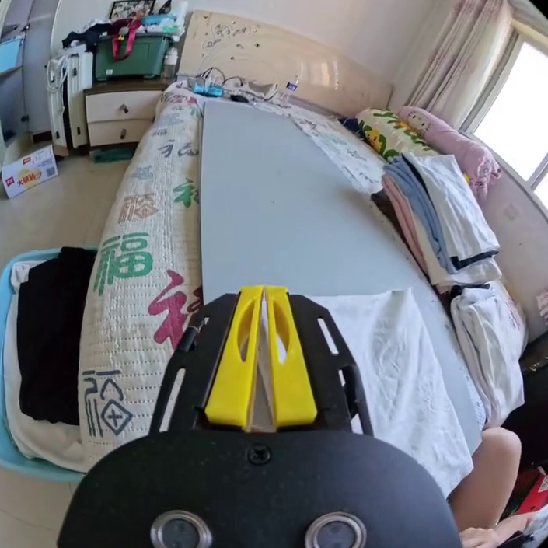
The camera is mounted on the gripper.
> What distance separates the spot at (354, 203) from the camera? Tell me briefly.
The spot at (354, 203) sits 61 centimetres from the camera.
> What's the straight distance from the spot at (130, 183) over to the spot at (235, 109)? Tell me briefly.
The spot at (235, 109) lies at a distance from the spot at (130, 183) of about 83 centimetres.
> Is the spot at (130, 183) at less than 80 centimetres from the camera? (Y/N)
Y
